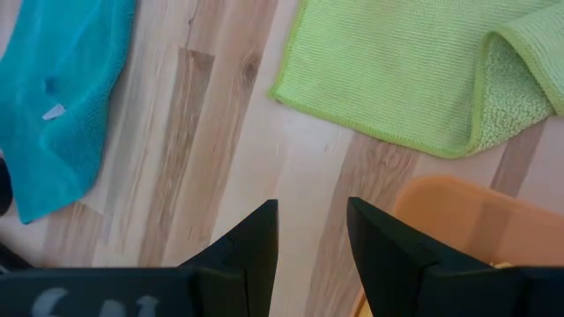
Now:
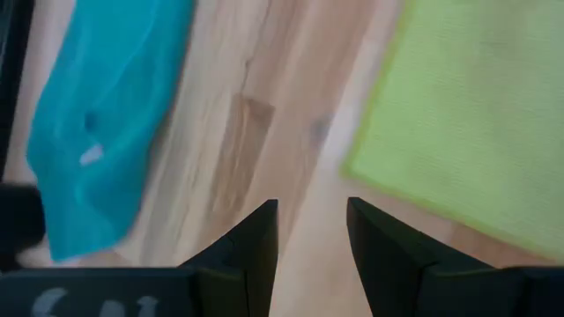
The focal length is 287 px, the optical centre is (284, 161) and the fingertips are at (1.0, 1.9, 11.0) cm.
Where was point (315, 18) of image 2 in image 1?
out of view
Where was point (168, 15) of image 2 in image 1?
out of view
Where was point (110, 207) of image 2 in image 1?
[75, 158]
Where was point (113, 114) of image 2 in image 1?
[72, 76]
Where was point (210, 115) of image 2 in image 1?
[160, 69]
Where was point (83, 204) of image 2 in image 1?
[48, 158]
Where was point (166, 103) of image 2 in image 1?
[121, 60]
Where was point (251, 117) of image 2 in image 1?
[195, 67]
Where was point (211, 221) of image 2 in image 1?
[166, 162]
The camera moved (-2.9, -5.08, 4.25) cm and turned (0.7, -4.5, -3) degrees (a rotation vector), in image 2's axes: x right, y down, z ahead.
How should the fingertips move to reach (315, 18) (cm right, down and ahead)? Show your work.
Same point in image 1: out of view, so can't triangulate
Depth ≈ 19.3 cm
Right of the camera ≈ 2.1 cm
Down from the camera ≈ -9.8 cm
Offset = (right, down, depth) - fingertips = (2.1, -9.8, 19.3) - (1.0, 1.9, 11.0) = (1.1, -11.7, 8.3) cm
Between the fingers? no
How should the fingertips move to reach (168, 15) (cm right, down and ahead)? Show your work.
Same point in image 1: out of view, so can't triangulate
Depth ≈ 23.9 cm
Right of the camera ≈ -9.8 cm
Down from the camera ≈ -12.4 cm
Offset = (right, down, depth) - fingertips = (-9.8, -12.4, 23.9) - (1.0, 1.9, 11.0) = (-10.8, -14.3, 12.9) cm
Between the fingers? no
